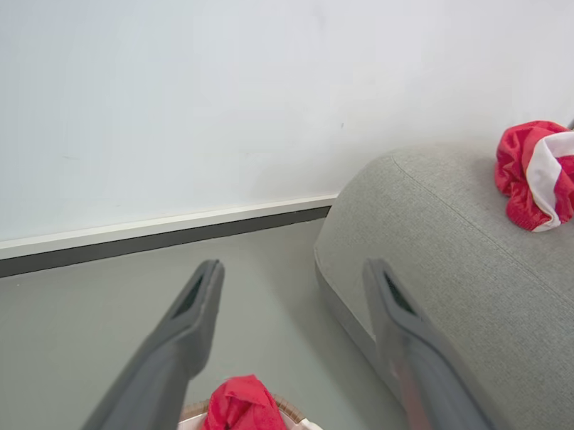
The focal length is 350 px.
camera range gap point x=215, y=94 over point x=396, y=325 (mm) ... 465
more distant of point x=198, y=86 / point x=405, y=264 ... point x=198, y=86
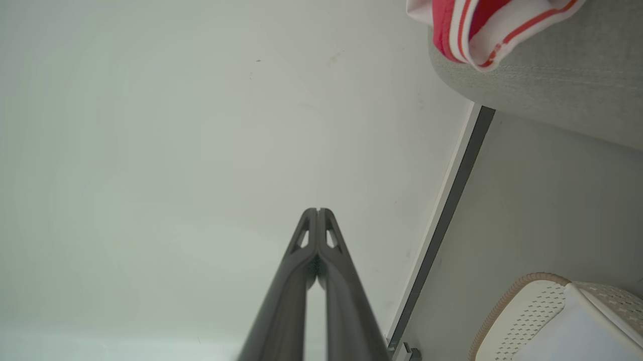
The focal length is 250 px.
more distant of point x=77, y=151 / point x=117, y=64 ... point x=77, y=151
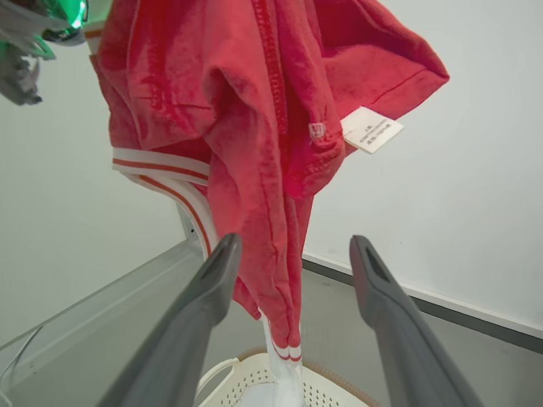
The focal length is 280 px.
more distant of point x=165, y=72 / point x=7, y=124 ... point x=7, y=124
